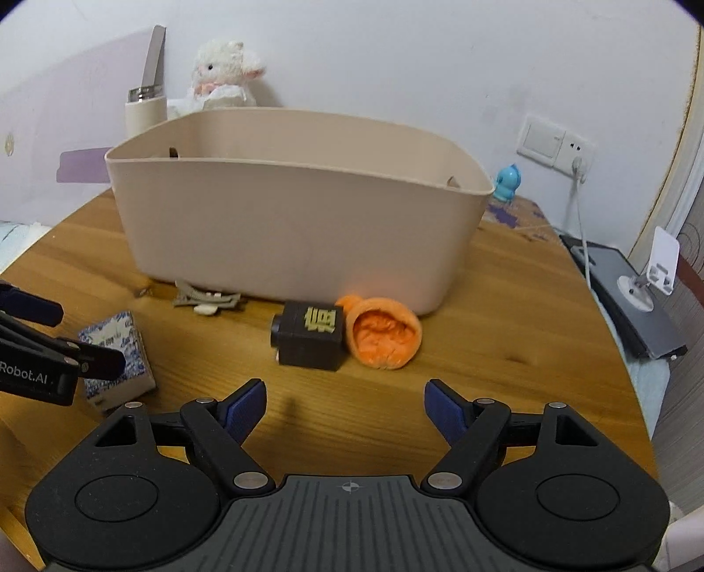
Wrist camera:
Tell me: the spot at pixel (143,93) or the spot at pixel (417,264), which is nearer the camera?
[a] the spot at pixel (417,264)
[b] the spot at pixel (143,93)
-> a
Find the distance between the spot at pixel (525,69) and the camera.
[a] 42 cm
[b] 22 cm
-> a
how far away is the spot at pixel (213,135) from the camera in this shot
[a] 79 cm
[b] 51 cm
[c] 33 cm
[d] 123 cm
-> c
